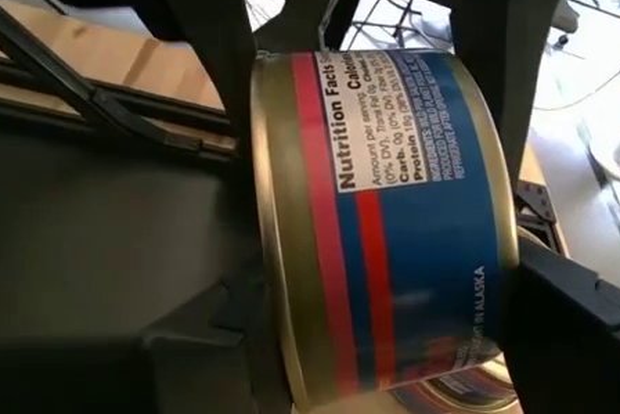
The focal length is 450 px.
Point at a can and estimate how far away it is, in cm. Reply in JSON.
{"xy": [384, 186], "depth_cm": 8.1}
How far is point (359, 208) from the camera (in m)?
0.08
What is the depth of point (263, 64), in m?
0.10
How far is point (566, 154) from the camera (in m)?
2.30
